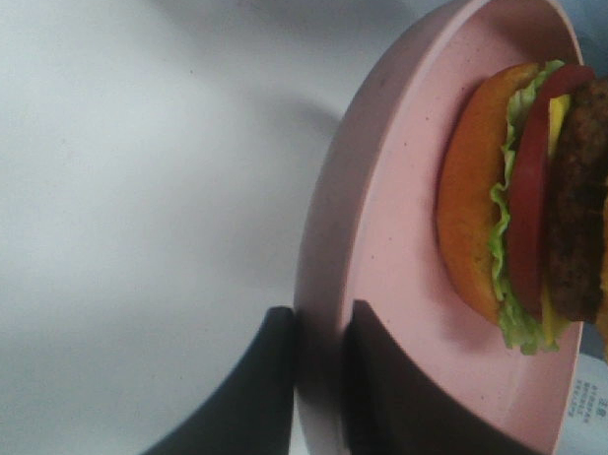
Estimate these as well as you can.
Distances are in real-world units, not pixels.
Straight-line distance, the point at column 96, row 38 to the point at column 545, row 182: 17.5 cm.
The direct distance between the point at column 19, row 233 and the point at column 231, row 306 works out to 11.1 cm.
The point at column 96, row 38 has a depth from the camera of 19.9 cm.
